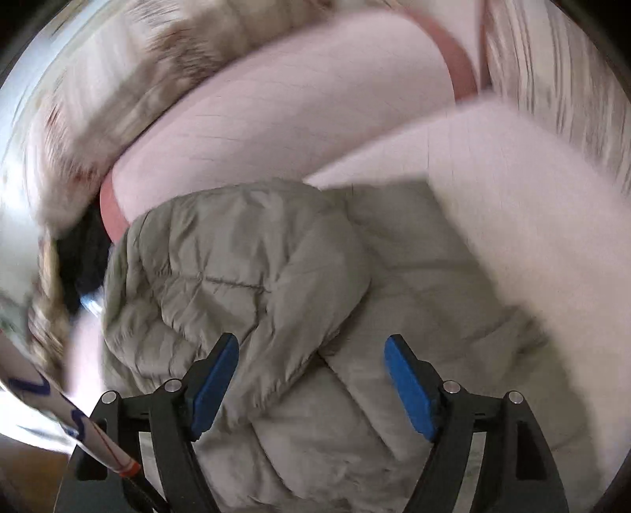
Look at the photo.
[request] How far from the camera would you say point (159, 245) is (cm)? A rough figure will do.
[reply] Estimated at 18 cm.
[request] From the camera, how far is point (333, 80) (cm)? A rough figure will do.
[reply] Point (333, 80) sits about 27 cm away.
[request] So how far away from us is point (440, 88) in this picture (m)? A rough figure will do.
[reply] Close to 0.30 m.
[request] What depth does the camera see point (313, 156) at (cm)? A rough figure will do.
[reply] 34 cm, roughly.
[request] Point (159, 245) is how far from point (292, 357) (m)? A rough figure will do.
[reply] About 0.15 m.
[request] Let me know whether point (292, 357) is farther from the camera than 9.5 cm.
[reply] Yes
